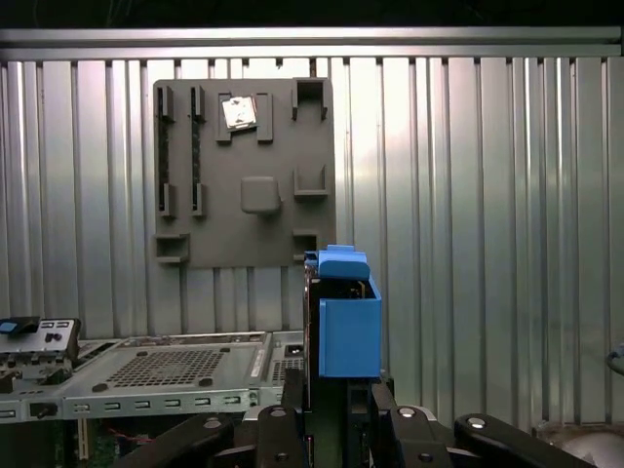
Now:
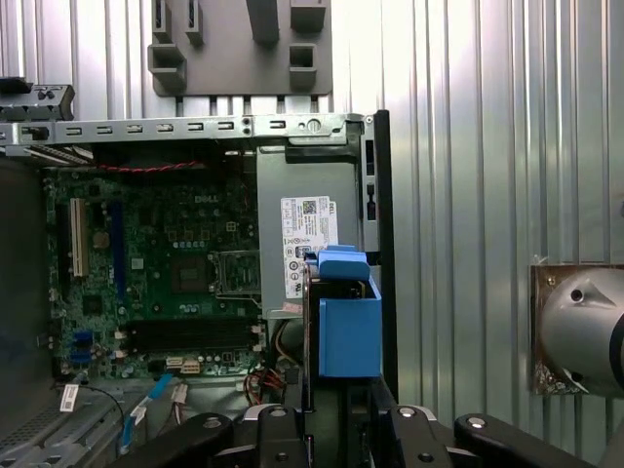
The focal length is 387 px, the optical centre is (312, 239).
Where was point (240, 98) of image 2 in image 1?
[243, 270]
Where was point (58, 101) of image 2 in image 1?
[66, 346]
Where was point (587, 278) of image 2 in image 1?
[588, 448]
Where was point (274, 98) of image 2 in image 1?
[278, 269]
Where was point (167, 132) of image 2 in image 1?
[174, 406]
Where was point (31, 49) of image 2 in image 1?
[36, 224]
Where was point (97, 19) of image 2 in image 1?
[101, 192]
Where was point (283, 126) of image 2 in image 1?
hidden
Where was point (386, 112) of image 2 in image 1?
[390, 380]
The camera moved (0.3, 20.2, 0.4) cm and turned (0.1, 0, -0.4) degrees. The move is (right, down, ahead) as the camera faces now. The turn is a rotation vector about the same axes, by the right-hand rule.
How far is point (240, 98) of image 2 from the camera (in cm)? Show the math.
In image 1: (243, 270)
Lens distortion: small
Without the rotation = (243, 270) rotated by (-0.1, 0, 0.4) degrees = (243, 270)
Disparity in y = 270 - 98 = 172 px
Pixels from centre = 270 - 239 = 31 px
Depth = (focal length * move down - pixels from centre * move ahead) / disparity = (387 * 20.2 - 31 * 0.4) / 172 = (7817.4 - 12.4) / 172 = 7805 / 172 = 45.4 cm
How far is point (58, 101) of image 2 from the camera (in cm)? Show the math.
In image 1: (66, 346)
Lens distortion: small
Without the rotation = (66, 346) rotated by (-0.1, 0, 0.4) degrees = (65, 345)
Disparity in y = 345 - 101 = 244 px
Pixels from centre = 345 - 239 = 106 px
Depth = (focal length * move down - pixels from centre * move ahead) / disparity = (387 * 20.2 - 106 * 0.4) / 244 = (7817.4 - 42.4) / 244 = 7775 / 244 = 31.9 cm
